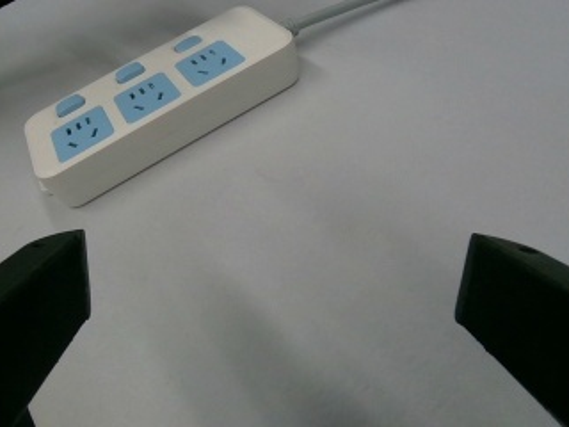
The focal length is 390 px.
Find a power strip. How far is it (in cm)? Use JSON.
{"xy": [137, 114], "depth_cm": 21.3}
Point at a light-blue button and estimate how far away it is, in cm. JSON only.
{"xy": [132, 70], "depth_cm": 23.8}
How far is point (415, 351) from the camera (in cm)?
13.9
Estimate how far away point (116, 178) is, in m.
0.22
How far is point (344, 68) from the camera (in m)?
0.24
